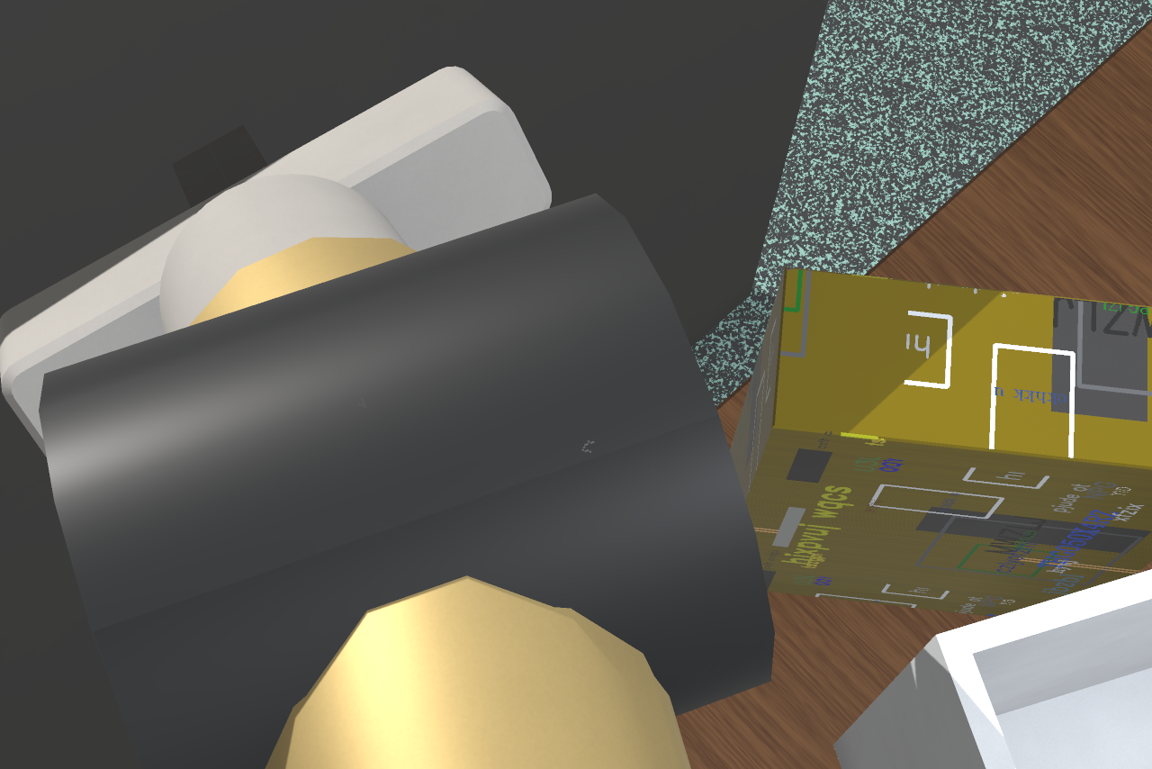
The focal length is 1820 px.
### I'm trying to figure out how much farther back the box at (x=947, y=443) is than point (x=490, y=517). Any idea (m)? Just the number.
0.281

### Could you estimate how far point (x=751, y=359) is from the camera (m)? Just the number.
1.717

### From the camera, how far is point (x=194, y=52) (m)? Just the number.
0.720

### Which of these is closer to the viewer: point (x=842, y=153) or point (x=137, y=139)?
point (x=137, y=139)

